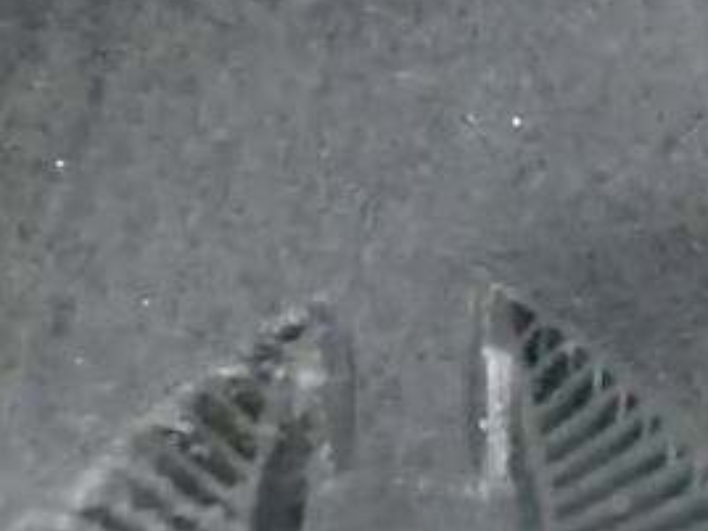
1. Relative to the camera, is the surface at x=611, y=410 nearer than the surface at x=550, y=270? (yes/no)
Yes.
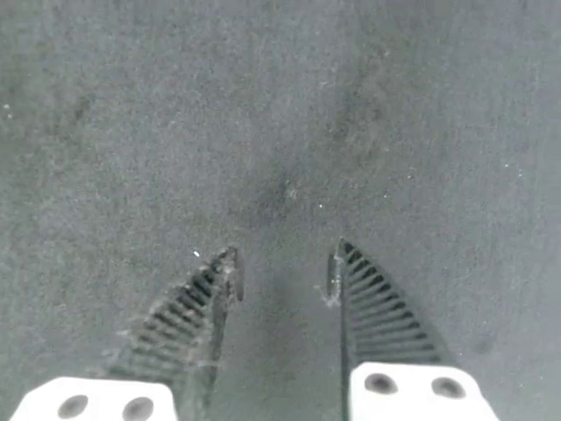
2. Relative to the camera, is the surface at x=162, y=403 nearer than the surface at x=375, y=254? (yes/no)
Yes.
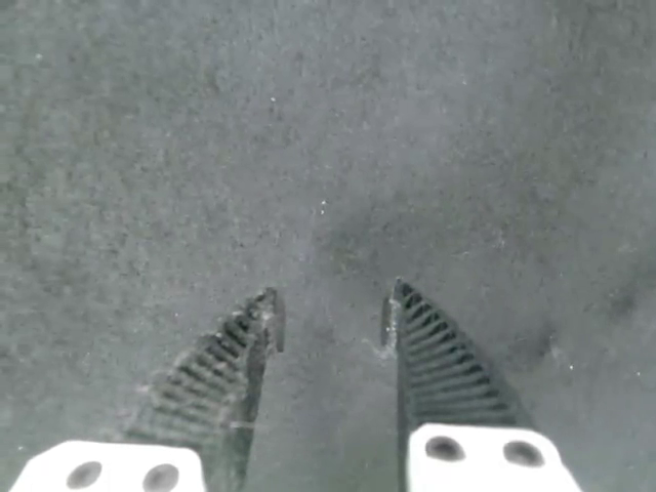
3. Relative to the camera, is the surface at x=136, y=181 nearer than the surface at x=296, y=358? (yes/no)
Yes.
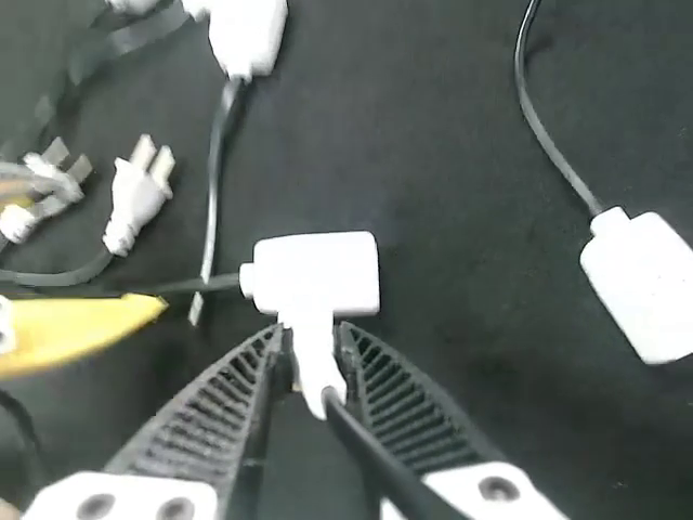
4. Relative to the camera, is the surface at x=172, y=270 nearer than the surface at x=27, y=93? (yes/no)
Yes.
